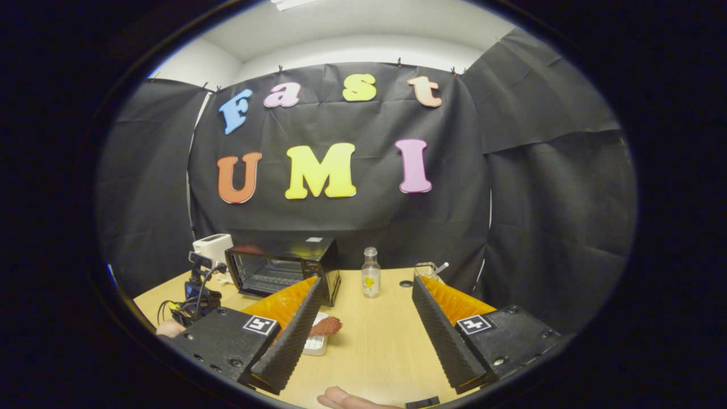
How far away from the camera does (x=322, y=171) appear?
85.0cm

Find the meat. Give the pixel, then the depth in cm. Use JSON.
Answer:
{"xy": [325, 325], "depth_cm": 28.9}

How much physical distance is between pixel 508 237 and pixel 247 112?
1.595 metres

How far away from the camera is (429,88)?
0.829 meters

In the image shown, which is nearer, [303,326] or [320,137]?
[303,326]

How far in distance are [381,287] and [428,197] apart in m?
0.512

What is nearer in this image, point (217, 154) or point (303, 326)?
point (303, 326)

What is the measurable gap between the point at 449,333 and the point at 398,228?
0.800 meters

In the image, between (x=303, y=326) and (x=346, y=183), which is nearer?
(x=303, y=326)

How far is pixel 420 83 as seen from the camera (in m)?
0.831

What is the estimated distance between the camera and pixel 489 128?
2.340ft

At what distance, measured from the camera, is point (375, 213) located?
2.792 ft

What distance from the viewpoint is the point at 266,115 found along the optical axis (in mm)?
792

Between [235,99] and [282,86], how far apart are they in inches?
13.42

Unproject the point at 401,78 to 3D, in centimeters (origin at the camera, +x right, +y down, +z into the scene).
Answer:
(22.6, -90.8, 84.0)

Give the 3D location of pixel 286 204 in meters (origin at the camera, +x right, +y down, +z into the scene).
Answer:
(-0.389, -0.019, 0.848)

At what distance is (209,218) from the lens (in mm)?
760

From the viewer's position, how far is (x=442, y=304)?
0.310ft
